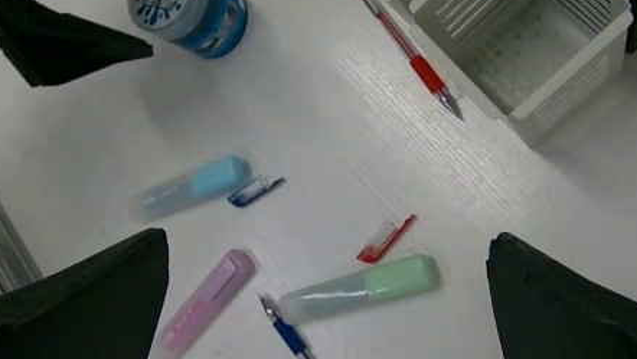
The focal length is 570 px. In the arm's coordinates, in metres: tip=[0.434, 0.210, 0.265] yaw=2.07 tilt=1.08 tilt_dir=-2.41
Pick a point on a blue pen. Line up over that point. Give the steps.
Blue pen: pixel (293, 339)
Spot straight below the gripper: (486, 256)
Error right in the picture ≈ -0.141 m
Error up in the picture ≈ -0.060 m
Picture right, in the arm's axes = (cos(yaw), sin(yaw)) = (cos(2.07), sin(2.07)) = (-0.479, 0.878)
Picture up, in the arm's axes = (-sin(yaw), cos(yaw)) = (-0.878, -0.479)
Move = error right × picture right + error up × picture up = -0.141 × (-0.479, 0.878) + (-0.060) × (-0.878, -0.479) = (0.120, -0.095) m
New position = tip + move = (0.434, 0.210) + (0.120, -0.095) = (0.554, 0.115) m
Length of the move = √(0.120² + (-0.095)²) = 0.153 m
Lined up before the move (within 0.02 m)? 0.153 ≥ 0.02, so no
